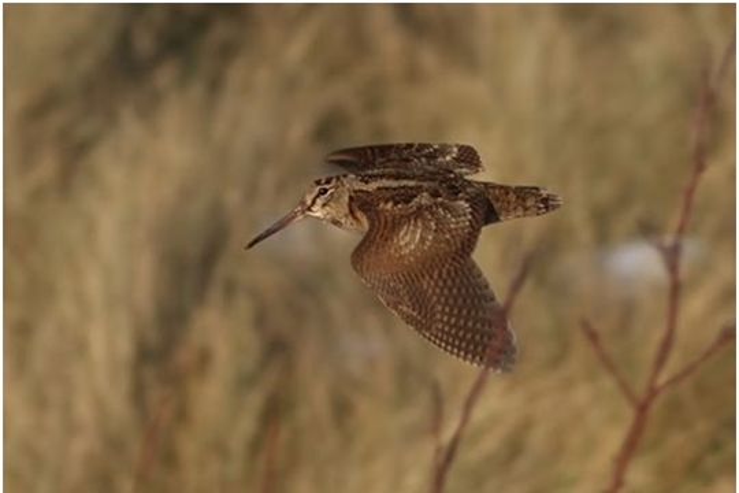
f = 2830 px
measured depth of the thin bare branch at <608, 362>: 10 ft
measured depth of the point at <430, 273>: 10 ft
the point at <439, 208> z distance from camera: 10 ft
